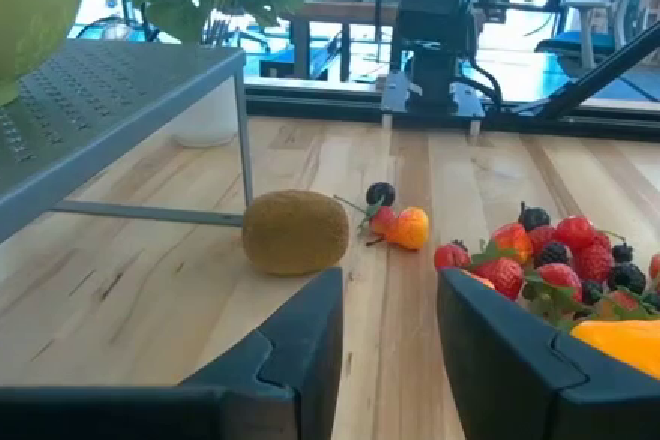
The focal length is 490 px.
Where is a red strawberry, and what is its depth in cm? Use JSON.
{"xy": [503, 272], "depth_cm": 29.9}
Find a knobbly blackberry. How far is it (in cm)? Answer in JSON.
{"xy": [626, 275], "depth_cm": 31.7}
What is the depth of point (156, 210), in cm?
40.0
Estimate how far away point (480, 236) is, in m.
0.38
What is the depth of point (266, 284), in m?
0.32
